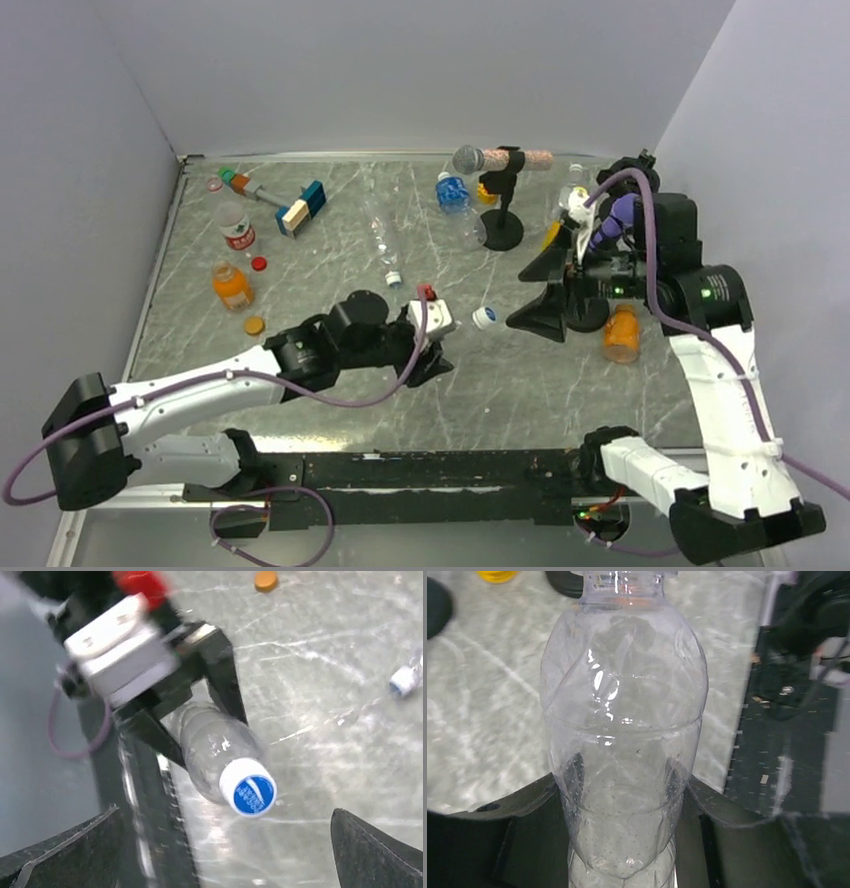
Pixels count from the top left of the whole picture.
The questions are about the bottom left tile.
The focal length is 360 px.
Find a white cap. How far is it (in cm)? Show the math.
Pixel: (402, 682)
Edge pixels: (396, 672), (413, 689)
Apparent size = sqrt((413 - 396)**2 + (689 - 672)**2) = 24 px
Physical size ~ 3.2 cm
Depth = focal length * physical size / apparent size = 360 * 3.2 / 24 = 48.0 cm
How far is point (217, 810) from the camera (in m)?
0.50
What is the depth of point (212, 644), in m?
0.23
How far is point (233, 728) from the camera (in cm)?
25.0
